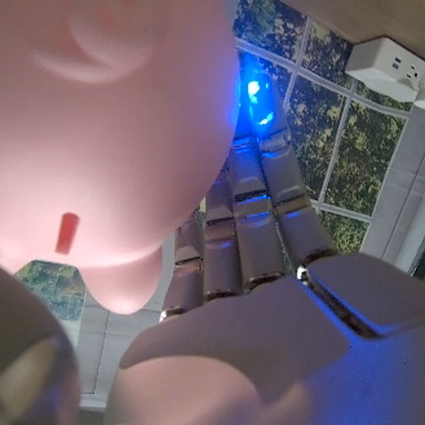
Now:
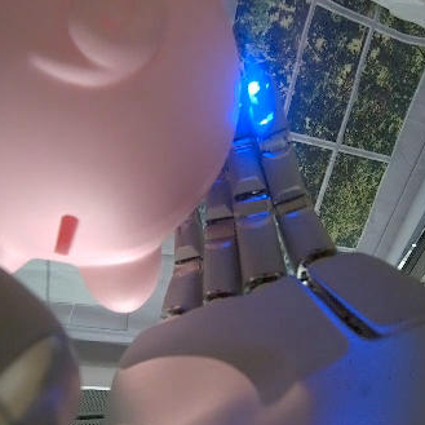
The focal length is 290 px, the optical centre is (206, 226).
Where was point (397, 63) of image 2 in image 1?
[373, 130]
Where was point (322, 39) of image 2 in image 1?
[303, 105]
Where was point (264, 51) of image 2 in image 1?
hidden
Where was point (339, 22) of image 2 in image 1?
[318, 91]
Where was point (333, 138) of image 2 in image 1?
[315, 197]
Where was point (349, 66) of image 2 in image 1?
[329, 130]
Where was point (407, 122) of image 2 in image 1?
[386, 184]
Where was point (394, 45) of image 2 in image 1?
[370, 114]
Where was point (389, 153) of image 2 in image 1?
[370, 213]
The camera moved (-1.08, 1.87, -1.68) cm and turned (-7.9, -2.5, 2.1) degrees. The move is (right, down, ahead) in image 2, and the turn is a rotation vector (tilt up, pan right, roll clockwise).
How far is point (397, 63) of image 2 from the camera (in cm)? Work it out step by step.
Same point in image 1: (373, 130)
Lens distortion: small, but non-square pixels can throw off triangulation
Estimated depth ≈ 53.3 cm
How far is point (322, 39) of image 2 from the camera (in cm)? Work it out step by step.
Same point in image 1: (303, 105)
Lens distortion: small, but non-square pixels can throw off triangulation
Estimated depth ≈ 49.0 cm
